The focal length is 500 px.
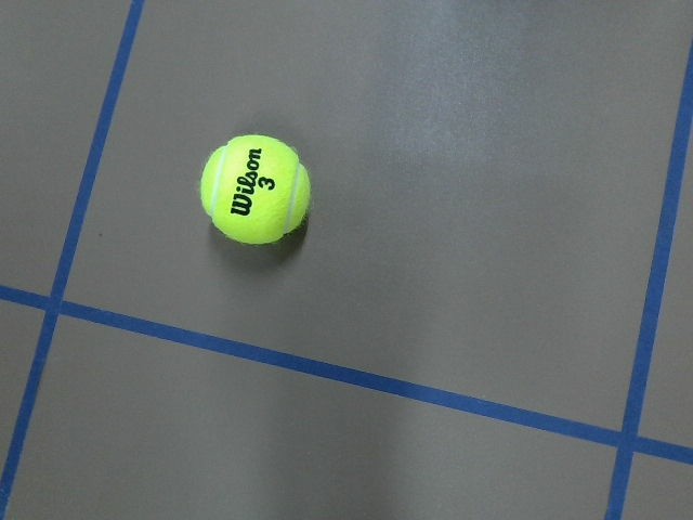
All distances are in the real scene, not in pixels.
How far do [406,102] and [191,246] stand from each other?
0.18 meters

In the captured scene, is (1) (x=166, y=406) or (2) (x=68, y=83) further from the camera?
(2) (x=68, y=83)

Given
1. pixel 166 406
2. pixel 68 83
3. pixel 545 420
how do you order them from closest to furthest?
pixel 545 420 → pixel 166 406 → pixel 68 83

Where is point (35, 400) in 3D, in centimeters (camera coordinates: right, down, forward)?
(-22.5, 10.2, 35.9)

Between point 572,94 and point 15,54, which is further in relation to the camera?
point 15,54

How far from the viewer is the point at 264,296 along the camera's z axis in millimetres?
350

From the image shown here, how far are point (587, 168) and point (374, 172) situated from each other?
144 mm

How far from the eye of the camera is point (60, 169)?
1.223 feet

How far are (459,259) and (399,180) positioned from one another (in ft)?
0.23

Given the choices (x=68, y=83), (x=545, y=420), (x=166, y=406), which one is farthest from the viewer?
(x=68, y=83)

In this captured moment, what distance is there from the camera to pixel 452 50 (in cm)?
35.4

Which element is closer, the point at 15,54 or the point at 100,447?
the point at 100,447

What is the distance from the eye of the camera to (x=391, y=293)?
34.2 centimetres

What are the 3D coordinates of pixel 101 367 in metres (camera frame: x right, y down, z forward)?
(-0.175, 0.078, 0.356)

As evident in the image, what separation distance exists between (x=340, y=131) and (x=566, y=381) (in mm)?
228

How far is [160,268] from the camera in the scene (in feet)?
1.18

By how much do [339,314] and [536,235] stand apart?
0.471ft

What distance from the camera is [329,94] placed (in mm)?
359

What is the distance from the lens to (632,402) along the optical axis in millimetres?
321

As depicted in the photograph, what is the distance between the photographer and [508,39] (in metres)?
0.35

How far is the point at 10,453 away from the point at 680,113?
0.52 meters

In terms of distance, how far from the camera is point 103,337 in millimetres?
358

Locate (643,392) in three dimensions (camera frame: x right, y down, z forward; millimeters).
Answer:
(192, 87, 321)
